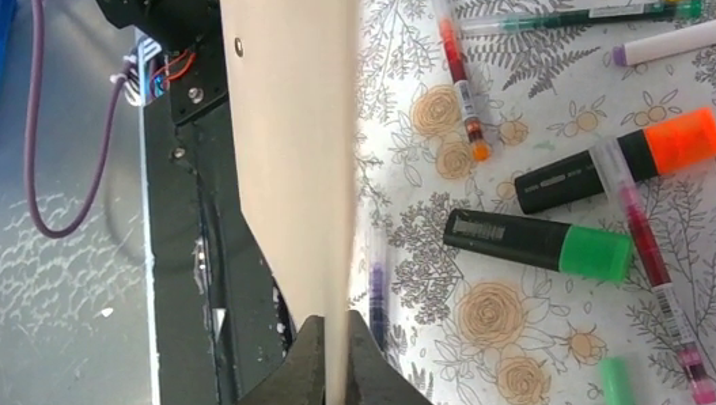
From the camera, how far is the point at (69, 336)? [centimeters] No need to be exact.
Approximately 52 cm.
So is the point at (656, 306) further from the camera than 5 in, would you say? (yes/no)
Yes.
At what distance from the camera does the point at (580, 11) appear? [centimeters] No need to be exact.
Approximately 38 cm.
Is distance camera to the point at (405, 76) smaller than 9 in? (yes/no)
No.
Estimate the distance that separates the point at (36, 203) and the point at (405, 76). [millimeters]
Approximately 399 mm.
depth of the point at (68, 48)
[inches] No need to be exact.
Approximately 28 in.
